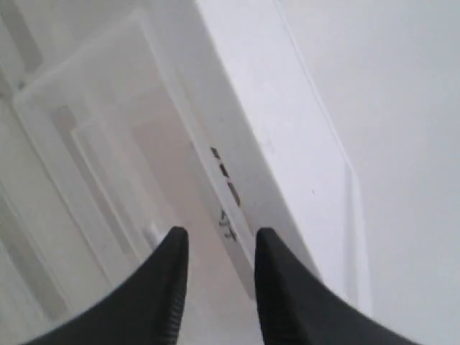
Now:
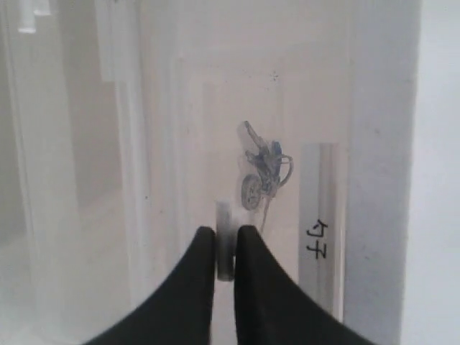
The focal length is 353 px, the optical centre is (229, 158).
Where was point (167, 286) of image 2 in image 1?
on the gripper
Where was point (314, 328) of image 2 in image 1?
on the gripper
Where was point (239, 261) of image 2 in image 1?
on the gripper
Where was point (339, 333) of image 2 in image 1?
on the gripper
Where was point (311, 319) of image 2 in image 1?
on the gripper
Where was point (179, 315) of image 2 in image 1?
on the gripper
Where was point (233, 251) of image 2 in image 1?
on the gripper
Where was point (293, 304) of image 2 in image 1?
on the gripper
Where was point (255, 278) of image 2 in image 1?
on the gripper
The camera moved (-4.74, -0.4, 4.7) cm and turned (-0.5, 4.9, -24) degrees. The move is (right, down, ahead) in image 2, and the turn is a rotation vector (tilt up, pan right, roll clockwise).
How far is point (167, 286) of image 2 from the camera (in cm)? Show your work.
In image 1: it moves with the camera, so can't triangulate
Depth by eye ≈ 8.0 cm
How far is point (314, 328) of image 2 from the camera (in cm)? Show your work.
In image 1: it moves with the camera, so can't triangulate
Depth by eye ≈ 6.5 cm
